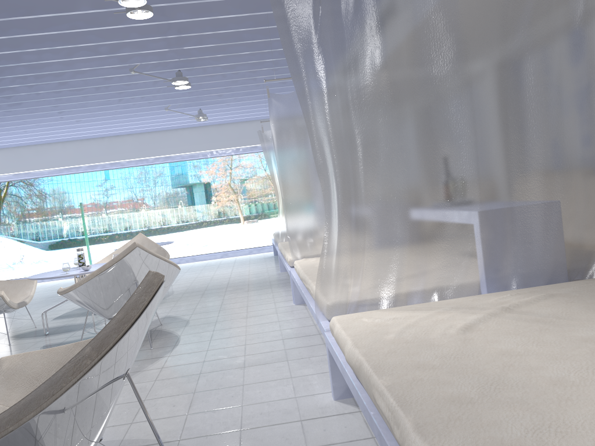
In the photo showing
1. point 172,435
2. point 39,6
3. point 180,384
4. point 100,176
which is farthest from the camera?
point 100,176

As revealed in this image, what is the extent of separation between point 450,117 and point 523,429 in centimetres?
162

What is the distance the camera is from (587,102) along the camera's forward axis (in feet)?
8.01

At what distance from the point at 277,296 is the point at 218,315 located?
0.73 m

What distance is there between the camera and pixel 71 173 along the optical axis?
9341 mm

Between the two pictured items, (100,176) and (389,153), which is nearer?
(389,153)

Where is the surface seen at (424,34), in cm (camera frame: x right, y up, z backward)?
(58, 86, -235)

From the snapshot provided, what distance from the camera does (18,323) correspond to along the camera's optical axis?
5.33 m

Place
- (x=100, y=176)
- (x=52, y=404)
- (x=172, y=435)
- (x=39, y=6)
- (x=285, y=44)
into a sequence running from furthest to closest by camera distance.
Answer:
(x=100, y=176)
(x=39, y=6)
(x=285, y=44)
(x=172, y=435)
(x=52, y=404)

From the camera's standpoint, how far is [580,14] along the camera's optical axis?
2.37m

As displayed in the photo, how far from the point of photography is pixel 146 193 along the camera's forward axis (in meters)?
11.0

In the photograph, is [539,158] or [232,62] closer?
[539,158]

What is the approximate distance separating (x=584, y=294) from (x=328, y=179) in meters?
1.15

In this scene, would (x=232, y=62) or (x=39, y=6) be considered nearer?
(x=39, y=6)

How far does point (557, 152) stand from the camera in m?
2.39

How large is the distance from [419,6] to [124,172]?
9635 mm

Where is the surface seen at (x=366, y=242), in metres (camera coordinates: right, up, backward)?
(0.32, -0.09, -2.36)

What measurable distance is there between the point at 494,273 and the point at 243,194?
911 centimetres

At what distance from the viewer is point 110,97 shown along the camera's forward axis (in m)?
6.47

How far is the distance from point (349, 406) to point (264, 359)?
0.92 metres

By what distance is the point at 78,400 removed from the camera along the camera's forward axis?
1259 mm

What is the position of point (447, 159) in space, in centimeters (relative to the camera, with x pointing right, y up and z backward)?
(69, 29, -238)

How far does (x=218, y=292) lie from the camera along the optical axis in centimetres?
571
